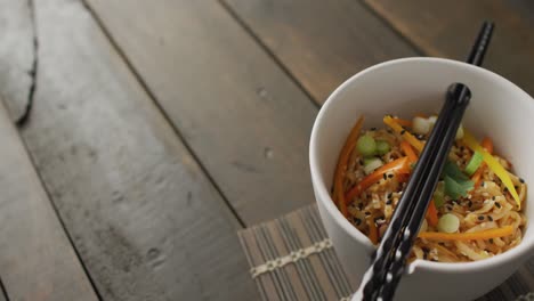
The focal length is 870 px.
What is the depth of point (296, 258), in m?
0.495
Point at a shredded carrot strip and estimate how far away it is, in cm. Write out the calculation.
Position in the image: (344, 165)
Opposite edges: (341, 212), (361, 116)
Span in pixels = √((361 - 341)² + (212 - 116)²) = 98 px
Real span ≈ 5.2 cm
Depth = focal length × real span / span in pixels = 870 × 5.2 / 98 = 46.2 cm
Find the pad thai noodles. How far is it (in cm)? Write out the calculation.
Position in the image: (455, 201)
Opposite edges: (339, 157), (524, 224)
Span in pixels = √((524 - 339)² + (224 - 157)²) = 197 px
Real span ≈ 9.8 cm
Depth = focal length × real span / span in pixels = 870 × 9.8 / 197 = 43.3 cm
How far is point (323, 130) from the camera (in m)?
0.436
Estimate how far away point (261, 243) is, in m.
0.505
